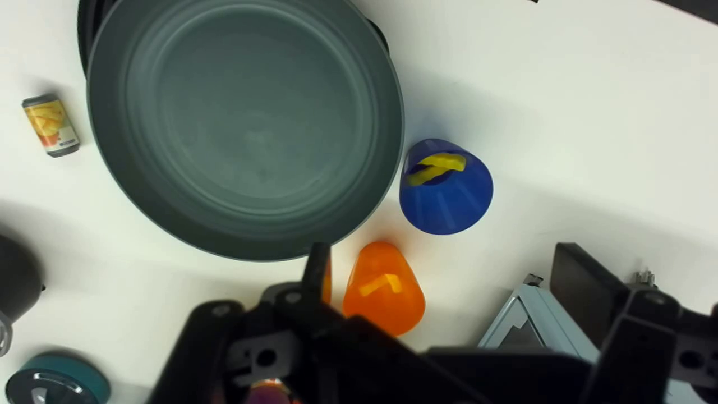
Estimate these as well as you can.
| camera depth of the orange cup at (383,311) | 16.2 in |
| depth to the grey plate at (258,123) | 14.8 in |
| the spot at pixel (589,320) depth estimate | 5.3 in |
| est. distance the small can at (50,124) to the orange cup at (383,311) | 13.9 in |
